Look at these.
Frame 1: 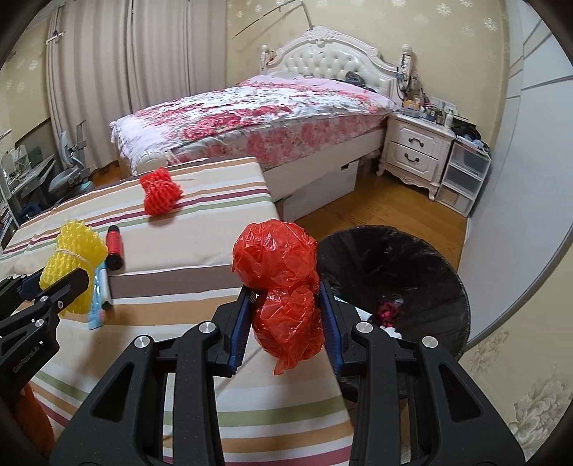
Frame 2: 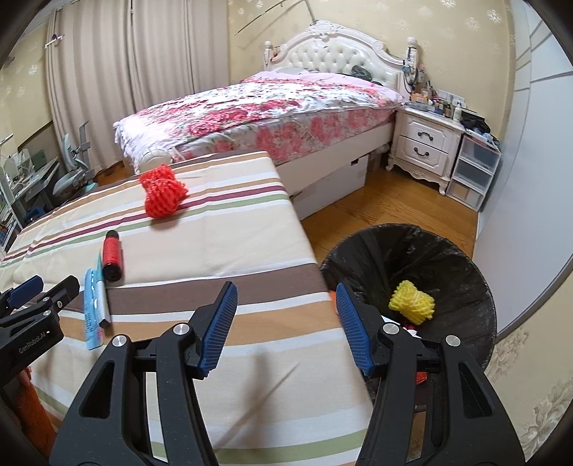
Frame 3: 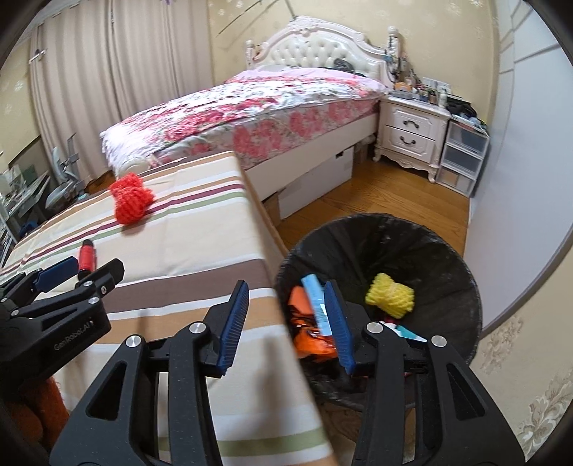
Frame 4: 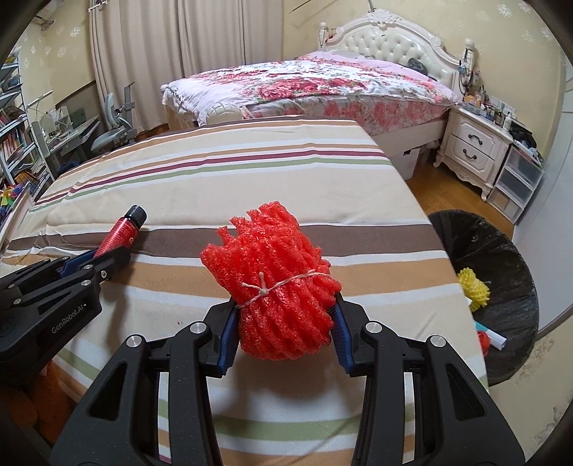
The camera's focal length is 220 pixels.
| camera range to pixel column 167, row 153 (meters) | 0.30 |
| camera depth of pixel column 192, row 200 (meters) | 0.21 |
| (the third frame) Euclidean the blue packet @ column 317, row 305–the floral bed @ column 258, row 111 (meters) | 0.72 |
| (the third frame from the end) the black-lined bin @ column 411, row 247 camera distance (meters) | 0.32 |
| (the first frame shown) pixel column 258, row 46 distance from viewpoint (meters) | 2.23 |
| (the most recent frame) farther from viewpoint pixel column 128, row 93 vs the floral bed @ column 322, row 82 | pixel column 128, row 93 |
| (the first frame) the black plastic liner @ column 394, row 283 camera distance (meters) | 0.38 |
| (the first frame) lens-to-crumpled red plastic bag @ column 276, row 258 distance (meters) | 0.10 |
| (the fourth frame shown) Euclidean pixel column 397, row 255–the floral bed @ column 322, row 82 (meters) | 0.74 |
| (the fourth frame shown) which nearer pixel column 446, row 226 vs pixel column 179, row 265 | pixel column 179, row 265 |
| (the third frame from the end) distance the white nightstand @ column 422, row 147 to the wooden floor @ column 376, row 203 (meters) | 0.62 |
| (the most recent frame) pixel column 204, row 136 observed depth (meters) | 0.32 |
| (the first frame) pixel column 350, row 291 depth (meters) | 0.34 |
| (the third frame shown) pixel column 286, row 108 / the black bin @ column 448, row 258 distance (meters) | 0.78 |
